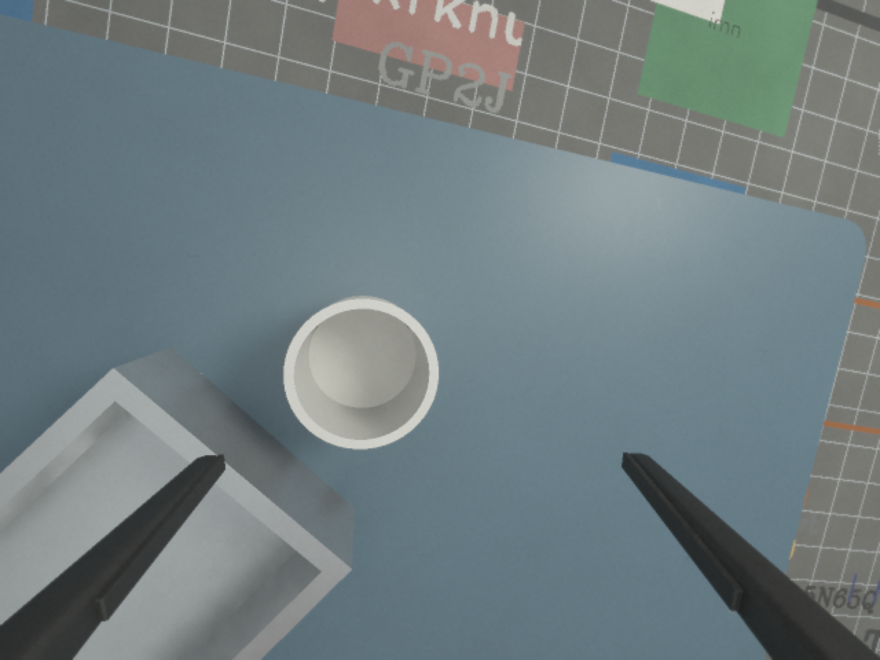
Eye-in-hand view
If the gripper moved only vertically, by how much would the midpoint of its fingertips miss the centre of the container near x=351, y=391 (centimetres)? 2.0 centimeters.
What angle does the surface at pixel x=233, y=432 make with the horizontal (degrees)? 90 degrees.
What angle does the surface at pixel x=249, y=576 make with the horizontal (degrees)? 0 degrees.
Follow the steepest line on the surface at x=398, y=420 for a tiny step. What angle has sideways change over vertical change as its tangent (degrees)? 1 degree.
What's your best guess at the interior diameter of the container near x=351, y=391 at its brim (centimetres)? 4.4 centimeters.
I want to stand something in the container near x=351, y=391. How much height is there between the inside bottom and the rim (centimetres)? 3.6 centimeters.
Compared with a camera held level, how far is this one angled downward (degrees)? 78 degrees.
